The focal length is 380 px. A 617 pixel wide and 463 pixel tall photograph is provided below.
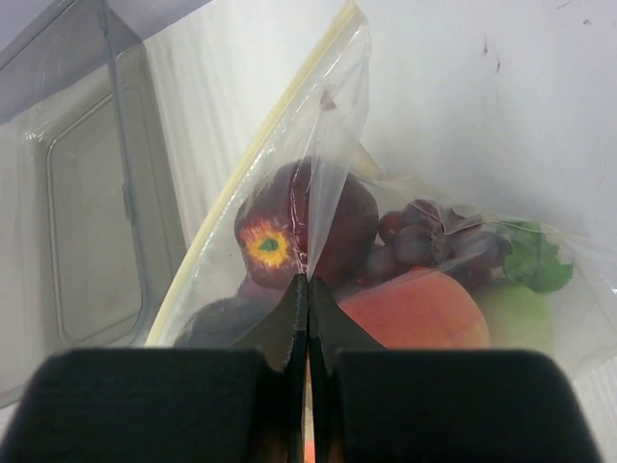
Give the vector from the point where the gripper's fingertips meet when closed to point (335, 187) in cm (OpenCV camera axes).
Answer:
(1.2, -3.9, 0.9)

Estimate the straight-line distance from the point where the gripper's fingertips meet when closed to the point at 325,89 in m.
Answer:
0.083

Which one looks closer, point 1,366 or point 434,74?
point 434,74

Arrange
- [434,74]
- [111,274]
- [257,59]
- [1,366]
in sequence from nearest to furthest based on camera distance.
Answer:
1. [434,74]
2. [257,59]
3. [111,274]
4. [1,366]

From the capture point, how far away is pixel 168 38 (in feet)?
1.556

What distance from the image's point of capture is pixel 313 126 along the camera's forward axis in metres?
0.160

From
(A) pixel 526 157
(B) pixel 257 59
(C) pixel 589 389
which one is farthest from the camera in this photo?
(B) pixel 257 59

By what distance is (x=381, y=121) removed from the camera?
12.75 inches

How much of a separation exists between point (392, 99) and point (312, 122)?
0.622 feet

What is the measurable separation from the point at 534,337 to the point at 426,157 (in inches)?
5.91

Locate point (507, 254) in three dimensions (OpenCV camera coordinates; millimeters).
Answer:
(123, 12, 237)

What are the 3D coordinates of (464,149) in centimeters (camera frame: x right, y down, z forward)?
(11.7, -6.7, 28.9)

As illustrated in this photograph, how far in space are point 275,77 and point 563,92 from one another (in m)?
0.255

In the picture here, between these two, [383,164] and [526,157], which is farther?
[383,164]

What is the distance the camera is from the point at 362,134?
12.96 inches

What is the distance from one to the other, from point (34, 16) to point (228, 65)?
254mm

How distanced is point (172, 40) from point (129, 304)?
32.7 cm

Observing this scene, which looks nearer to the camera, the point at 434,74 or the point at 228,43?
the point at 434,74

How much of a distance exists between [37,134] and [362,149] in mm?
509

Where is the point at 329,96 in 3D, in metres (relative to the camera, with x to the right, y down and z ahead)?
(0.007, -0.060, 0.163)

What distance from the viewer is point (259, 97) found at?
38.9cm

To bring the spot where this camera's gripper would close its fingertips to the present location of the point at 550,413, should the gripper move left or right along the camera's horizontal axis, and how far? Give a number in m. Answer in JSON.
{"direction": "right", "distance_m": 0.022}

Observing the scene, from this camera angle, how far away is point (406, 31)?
33.0cm

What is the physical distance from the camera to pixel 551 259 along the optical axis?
238mm

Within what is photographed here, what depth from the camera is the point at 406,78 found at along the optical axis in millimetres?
321

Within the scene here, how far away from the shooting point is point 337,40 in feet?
0.501

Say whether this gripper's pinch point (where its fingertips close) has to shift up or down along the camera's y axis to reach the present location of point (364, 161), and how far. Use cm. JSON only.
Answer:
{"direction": "up", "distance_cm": 8.1}
